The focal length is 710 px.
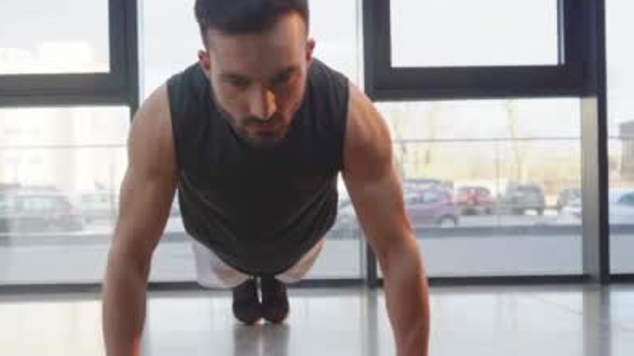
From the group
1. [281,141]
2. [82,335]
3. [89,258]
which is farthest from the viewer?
[89,258]

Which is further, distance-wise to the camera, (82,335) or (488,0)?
(488,0)

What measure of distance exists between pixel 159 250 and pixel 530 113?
6.64ft

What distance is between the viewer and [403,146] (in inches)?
147

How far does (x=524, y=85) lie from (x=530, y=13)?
14.6 inches

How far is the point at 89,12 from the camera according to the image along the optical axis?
11.3 ft

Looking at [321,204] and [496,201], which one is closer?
[321,204]

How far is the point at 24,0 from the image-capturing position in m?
3.47

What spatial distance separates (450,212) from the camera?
3869 millimetres

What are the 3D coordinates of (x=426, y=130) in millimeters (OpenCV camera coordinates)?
(555, -241, 3732)

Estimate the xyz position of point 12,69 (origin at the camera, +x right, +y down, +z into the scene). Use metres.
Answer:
(-1.49, -0.53, 3.38)

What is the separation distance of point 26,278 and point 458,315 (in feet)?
7.14

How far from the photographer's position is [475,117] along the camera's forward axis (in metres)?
3.77

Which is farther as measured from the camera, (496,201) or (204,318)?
(496,201)

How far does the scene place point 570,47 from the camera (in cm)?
364

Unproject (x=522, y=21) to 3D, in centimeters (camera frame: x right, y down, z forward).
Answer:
(101, -77, 368)

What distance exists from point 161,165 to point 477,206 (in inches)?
110

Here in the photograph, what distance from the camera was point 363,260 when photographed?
11.6ft

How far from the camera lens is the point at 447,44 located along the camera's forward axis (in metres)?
3.61

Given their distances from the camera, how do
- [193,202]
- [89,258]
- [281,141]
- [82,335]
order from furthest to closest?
[89,258], [82,335], [193,202], [281,141]

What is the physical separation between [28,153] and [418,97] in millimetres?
1997

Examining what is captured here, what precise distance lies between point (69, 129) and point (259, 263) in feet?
6.76

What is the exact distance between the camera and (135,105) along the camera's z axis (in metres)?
3.39
